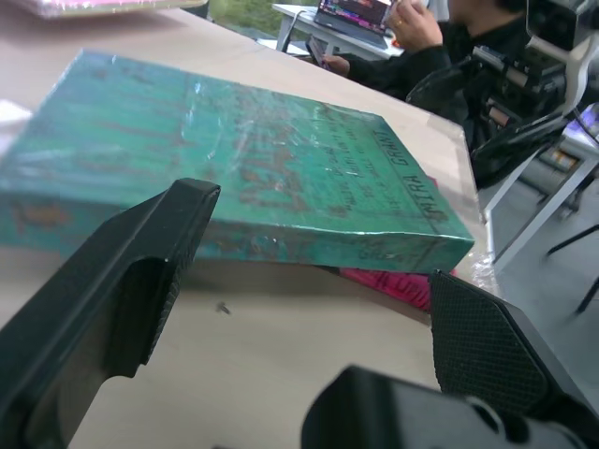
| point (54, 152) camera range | 15.1 centimetres |
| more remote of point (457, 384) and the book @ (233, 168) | The book @ (233, 168) |
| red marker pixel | Red marker not found |
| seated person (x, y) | (413, 28) |
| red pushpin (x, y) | Can't see any red pushpin |
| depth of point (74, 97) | 19.0 centimetres |
